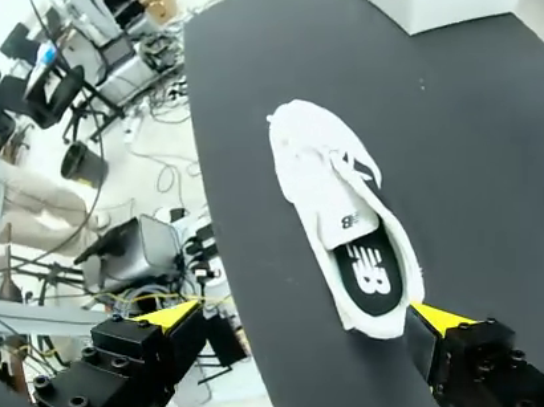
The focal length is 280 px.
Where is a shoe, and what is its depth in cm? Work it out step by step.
Position in the image: (328, 176)
Opposite edges: (306, 236), (381, 202)
Size in pixels = √((381 − 306)² + (236 − 202)²) = 82 px
Real size ≈ 7.5 cm
Distance = focal length × real size ÷ size in pixels = 280 × 7.5 ÷ 82 = 25.6 cm
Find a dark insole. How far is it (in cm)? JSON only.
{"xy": [366, 260], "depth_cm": 26.8}
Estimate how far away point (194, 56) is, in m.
0.494
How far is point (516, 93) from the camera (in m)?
0.324
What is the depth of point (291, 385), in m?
0.286
